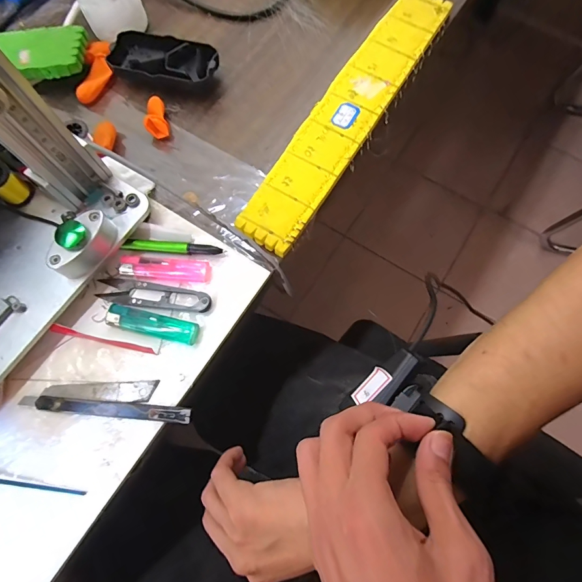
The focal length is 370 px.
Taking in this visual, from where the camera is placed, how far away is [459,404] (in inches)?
8.56

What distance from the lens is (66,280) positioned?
0.31 m

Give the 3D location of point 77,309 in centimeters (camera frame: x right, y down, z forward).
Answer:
(-18.5, 1.6, 31.8)

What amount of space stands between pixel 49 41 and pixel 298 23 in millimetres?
261

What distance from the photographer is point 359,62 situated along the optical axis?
0.38 metres

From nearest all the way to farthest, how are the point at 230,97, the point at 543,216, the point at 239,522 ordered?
the point at 239,522 < the point at 230,97 < the point at 543,216

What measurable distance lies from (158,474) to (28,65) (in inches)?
17.49

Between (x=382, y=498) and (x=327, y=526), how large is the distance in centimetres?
3.0

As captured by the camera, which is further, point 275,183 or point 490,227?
point 490,227

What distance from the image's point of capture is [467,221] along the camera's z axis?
105.4cm

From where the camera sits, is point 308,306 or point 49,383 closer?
point 49,383

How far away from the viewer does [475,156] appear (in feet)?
3.52

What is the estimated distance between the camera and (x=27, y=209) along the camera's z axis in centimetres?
32.8

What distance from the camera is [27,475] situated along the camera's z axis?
0.924 feet

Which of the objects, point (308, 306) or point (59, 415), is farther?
point (308, 306)

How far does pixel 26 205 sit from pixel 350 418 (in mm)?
335

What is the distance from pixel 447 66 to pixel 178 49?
1.03 meters

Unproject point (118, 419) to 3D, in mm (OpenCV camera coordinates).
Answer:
(-138, 103, 292)

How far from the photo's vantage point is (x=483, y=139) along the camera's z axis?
1082 millimetres

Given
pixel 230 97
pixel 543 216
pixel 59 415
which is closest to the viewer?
pixel 59 415

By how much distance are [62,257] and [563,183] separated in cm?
125.7

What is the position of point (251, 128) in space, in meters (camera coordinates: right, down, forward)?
(-0.041, -0.168, 0.380)

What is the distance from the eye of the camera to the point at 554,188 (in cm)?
104.6
